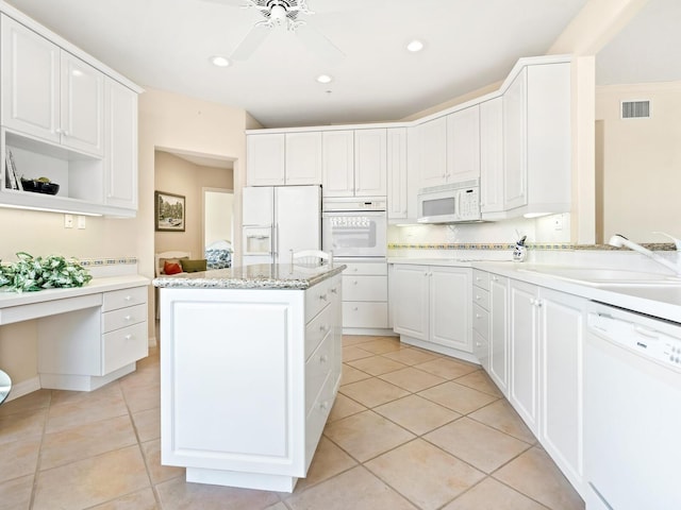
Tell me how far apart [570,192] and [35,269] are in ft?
12.0

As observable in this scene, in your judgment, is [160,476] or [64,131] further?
[64,131]

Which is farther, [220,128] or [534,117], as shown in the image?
[220,128]

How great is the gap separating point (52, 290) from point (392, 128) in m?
3.50

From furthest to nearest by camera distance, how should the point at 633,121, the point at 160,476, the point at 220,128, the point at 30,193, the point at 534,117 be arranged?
the point at 220,128
the point at 633,121
the point at 534,117
the point at 30,193
the point at 160,476

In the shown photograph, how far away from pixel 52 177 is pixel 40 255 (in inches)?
23.8

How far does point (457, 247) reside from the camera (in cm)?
390

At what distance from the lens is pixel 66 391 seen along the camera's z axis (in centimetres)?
250

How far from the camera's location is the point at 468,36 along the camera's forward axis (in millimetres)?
2691

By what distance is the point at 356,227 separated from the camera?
13.3ft

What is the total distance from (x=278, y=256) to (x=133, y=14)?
2.49m

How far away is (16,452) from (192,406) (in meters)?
1.13

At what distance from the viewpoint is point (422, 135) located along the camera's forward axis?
381cm

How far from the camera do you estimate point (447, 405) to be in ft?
7.36

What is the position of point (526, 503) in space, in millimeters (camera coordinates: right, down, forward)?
(748, 1001, 1372)

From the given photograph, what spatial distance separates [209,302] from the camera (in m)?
1.43

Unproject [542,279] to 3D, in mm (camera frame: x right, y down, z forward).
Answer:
(931, 115, 1572)

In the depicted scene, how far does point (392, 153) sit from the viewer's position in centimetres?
401

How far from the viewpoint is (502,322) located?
2.16 m

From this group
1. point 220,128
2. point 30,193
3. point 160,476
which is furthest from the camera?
point 220,128

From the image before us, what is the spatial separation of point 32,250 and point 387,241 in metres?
3.26

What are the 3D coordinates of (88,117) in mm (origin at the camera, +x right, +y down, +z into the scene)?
(-1885, -1032, 2551)

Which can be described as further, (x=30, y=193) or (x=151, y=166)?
(x=151, y=166)
